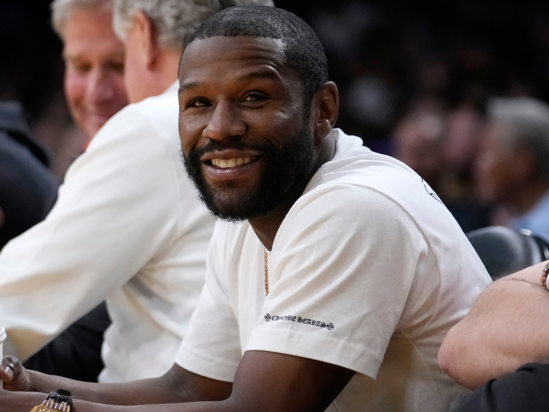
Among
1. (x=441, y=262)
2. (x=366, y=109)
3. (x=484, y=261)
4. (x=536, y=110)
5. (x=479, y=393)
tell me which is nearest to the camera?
(x=479, y=393)

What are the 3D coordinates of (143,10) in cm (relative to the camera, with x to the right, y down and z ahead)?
(-41, -61, 465)

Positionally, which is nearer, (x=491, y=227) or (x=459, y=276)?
(x=459, y=276)

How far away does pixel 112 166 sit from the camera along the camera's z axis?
401cm

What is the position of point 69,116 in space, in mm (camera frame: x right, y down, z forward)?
(-1901, -829, 13758)

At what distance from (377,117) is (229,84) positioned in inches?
445

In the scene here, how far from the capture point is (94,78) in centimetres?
556

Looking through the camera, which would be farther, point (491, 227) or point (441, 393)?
point (491, 227)

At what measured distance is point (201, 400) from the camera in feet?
11.7

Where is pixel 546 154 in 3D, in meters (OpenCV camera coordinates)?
(1.61, -0.31, 8.78)

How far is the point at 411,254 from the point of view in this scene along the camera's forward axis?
2736 mm

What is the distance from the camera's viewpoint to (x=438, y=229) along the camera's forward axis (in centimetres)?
289

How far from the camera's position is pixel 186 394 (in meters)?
3.56

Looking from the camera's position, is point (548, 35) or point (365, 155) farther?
point (548, 35)

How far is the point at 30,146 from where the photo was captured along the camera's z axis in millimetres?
5902

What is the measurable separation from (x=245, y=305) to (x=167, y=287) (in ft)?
2.81

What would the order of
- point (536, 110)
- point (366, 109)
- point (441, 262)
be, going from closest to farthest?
point (441, 262)
point (536, 110)
point (366, 109)

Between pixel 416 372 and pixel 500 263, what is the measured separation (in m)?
0.86

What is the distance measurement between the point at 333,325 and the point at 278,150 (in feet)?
1.82

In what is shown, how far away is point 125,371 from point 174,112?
2.50ft

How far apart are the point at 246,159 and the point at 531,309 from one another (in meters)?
0.79

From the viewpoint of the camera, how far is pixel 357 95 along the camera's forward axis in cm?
1453

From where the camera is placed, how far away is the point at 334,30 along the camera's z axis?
50.0 ft
